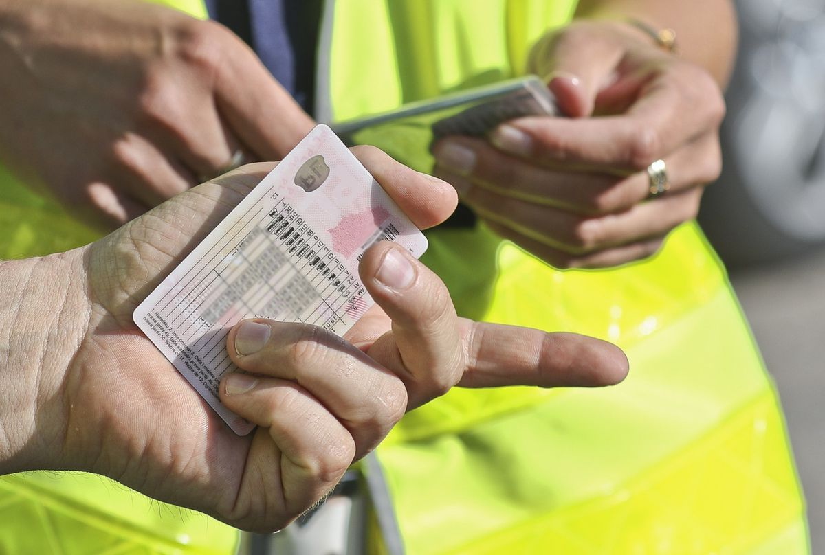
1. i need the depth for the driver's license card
It's about 0.373 m away.
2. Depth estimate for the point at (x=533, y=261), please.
It's roughly 0.470 m from the lens.
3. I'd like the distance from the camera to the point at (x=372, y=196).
Depth: 0.369 m.
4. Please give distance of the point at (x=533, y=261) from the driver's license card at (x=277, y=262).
Straight line: 0.133 m.
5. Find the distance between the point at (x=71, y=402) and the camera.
Looks like 0.368 m.
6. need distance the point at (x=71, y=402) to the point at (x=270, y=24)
It comes to 0.166 m.
